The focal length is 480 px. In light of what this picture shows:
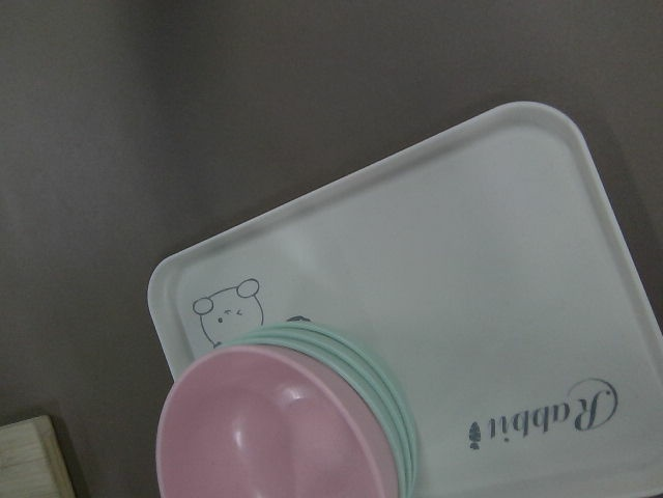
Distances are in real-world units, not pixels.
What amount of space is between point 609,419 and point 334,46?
271 mm

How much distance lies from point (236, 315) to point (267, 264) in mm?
46

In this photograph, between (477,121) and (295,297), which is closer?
(477,121)

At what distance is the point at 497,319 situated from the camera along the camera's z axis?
279mm

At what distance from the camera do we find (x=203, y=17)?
33.3cm

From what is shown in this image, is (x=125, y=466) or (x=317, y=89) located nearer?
(x=317, y=89)

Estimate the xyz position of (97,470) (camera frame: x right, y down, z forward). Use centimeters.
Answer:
(-20.1, 19.1, 40.9)

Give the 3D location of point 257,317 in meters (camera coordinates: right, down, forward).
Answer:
(-0.053, 0.049, 0.336)

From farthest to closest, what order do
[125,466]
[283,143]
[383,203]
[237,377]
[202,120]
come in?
1. [125,466]
2. [202,120]
3. [283,143]
4. [383,203]
5. [237,377]

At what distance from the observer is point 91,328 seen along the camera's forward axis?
396 mm

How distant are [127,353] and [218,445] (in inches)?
5.95

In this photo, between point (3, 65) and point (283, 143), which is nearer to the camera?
point (283, 143)

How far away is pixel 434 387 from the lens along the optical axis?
11.63 inches

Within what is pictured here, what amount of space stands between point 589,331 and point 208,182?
261mm

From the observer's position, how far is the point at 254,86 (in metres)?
0.324

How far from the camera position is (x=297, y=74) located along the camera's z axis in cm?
31.2

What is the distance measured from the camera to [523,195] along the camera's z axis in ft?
0.878

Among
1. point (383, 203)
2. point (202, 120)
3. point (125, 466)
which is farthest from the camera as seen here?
point (125, 466)

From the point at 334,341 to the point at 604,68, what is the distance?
202mm

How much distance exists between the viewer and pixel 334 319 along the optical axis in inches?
12.40

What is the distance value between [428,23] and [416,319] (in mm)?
176

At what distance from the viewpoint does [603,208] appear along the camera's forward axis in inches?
9.85

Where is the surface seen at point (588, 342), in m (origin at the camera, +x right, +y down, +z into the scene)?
(0.141, 0.052, 0.263)
